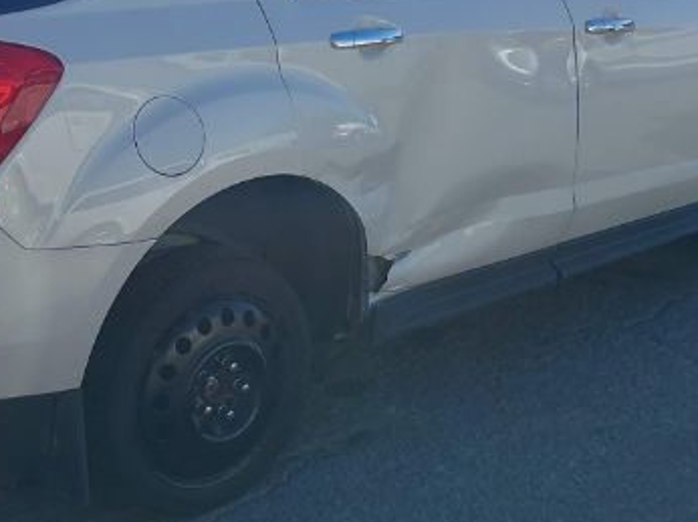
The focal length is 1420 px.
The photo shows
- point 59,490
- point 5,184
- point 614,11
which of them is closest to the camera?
point 5,184

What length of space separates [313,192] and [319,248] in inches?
9.4

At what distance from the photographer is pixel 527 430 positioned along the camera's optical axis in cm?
442

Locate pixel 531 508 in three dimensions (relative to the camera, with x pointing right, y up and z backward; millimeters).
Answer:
(483, -659, -3938)

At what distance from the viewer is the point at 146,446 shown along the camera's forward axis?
362 centimetres

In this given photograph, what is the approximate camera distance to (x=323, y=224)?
12.8ft

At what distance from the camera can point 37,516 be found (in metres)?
3.79

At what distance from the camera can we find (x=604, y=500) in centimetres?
400

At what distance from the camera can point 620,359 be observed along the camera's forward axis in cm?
498

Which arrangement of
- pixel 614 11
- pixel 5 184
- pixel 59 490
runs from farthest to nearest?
1. pixel 614 11
2. pixel 59 490
3. pixel 5 184

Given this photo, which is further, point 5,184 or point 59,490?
point 59,490

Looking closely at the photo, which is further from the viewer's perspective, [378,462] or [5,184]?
[378,462]

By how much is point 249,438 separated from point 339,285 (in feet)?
1.70

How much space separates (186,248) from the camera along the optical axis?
3.59 meters

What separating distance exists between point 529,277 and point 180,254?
1.42 meters

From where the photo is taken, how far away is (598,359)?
497 cm

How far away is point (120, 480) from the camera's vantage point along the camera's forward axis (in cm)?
356

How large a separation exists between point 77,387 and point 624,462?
1694 millimetres

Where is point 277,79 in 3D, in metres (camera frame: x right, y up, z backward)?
(-0.18, 0.46, -3.59)

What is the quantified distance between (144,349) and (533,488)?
1.23 m

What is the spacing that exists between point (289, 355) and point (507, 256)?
3.10 ft

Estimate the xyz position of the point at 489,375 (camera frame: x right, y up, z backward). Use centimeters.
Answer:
(46, -38, -482)

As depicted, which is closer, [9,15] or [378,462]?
[9,15]
